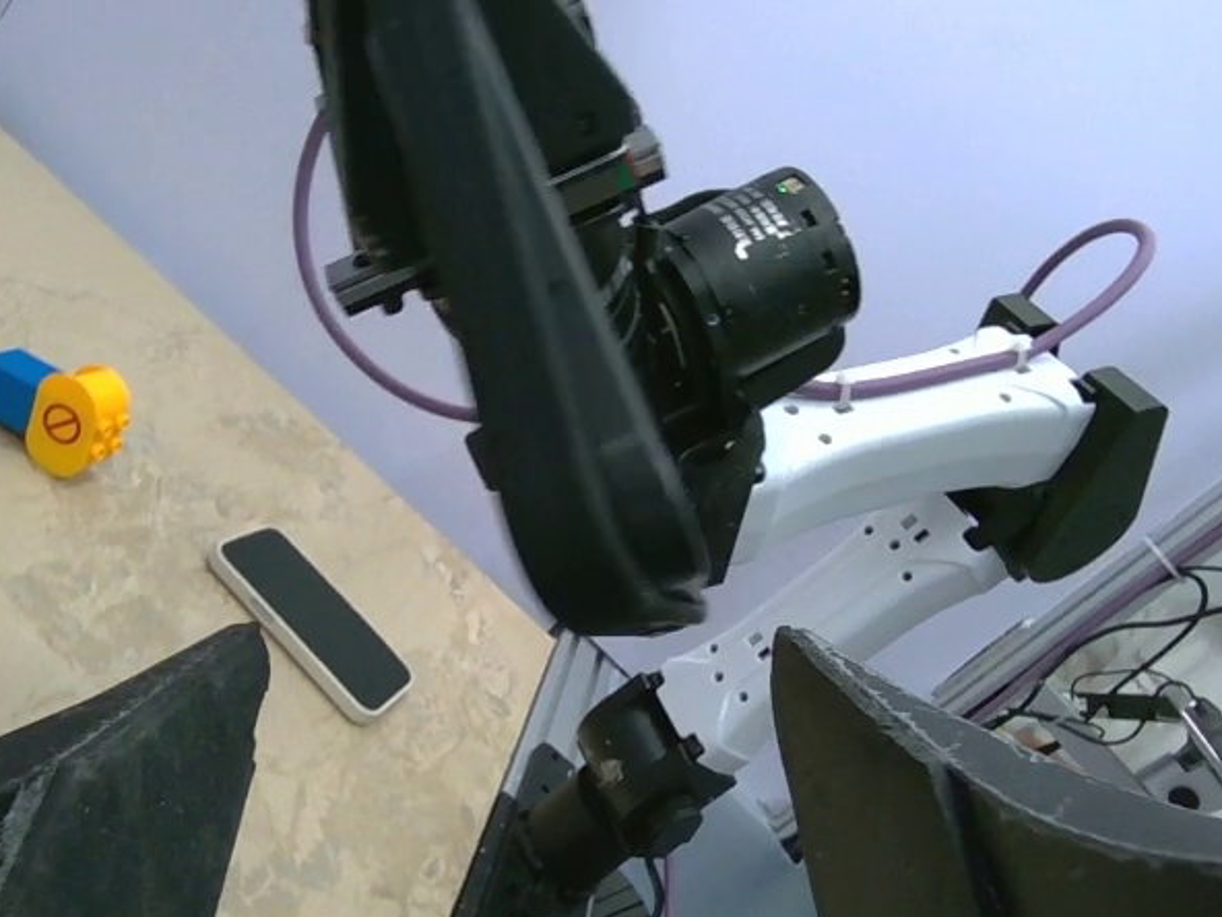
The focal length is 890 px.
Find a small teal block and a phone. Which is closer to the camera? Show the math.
Small teal block: at (7, 372), depth ≈ 50.1 cm
Phone: at (279, 587), depth ≈ 57.7 cm
Compare the depths: 50.1 < 57.7
Closer to the camera: small teal block
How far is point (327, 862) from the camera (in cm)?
46.3
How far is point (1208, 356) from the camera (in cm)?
70.0
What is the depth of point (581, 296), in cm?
9.8
